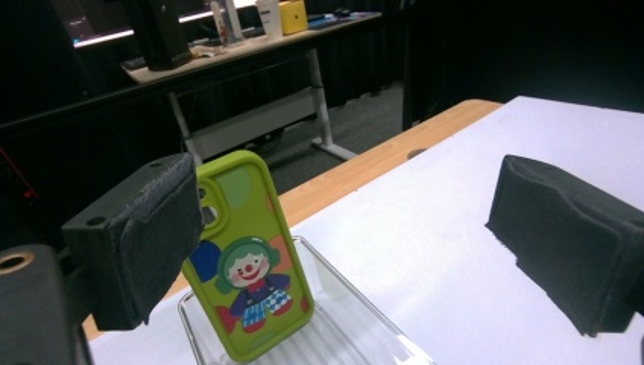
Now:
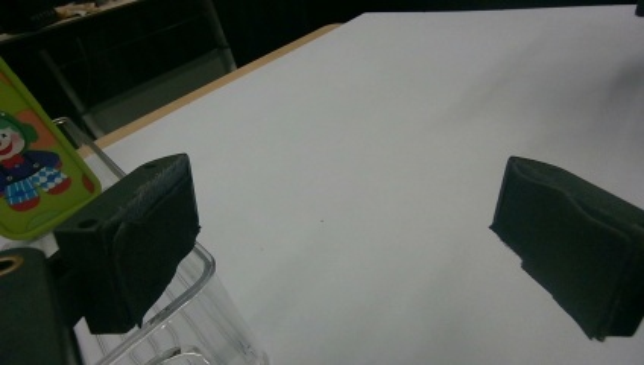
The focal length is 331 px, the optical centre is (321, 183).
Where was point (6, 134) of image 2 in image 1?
[258, 260]
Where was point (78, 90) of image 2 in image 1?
[186, 116]
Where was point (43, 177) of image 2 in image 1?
[273, 299]
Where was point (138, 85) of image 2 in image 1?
[236, 115]
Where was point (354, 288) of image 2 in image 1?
out of view
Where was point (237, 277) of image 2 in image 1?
out of view
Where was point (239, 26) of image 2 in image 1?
[329, 65]
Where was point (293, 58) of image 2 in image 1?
[457, 147]
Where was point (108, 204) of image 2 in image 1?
on the gripper
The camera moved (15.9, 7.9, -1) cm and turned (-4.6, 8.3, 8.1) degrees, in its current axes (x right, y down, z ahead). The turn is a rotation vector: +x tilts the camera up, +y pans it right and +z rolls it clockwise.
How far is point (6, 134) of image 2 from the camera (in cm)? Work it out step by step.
Same point in image 1: (258, 260)
Lens distortion: small
Corrected for the turn = (258, 260) rotated by (4.6, -8.3, -8.1) degrees = (218, 246)
Parallax in x = 218 - 6 = 212 px
Pixels from centre = 218 - 321 = -103 px
Depth = (focal length · move right - pixels from centre · move ahead) / parallax = (331 · 15.9 - (-103) · (-1)) / 212 = (5262.9 - 103) / 212 = 5159.9 / 212 = 24.3 cm
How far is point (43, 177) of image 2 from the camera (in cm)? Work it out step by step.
Same point in image 1: (273, 299)
Lens distortion: small
Corrected for the turn = (273, 299) rotated by (4.6, -8.3, -8.1) degrees = (240, 282)
Parallax in x = 240 - 43 = 197 px
Pixels from centre = 240 - 321 = -81 px
Depth = (focal length · move right - pixels from centre · move ahead) / parallax = (331 · 15.9 - (-81) · (-1)) / 197 = (5262.9 - 81) / 197 = 5181.9 / 197 = 26.3 cm
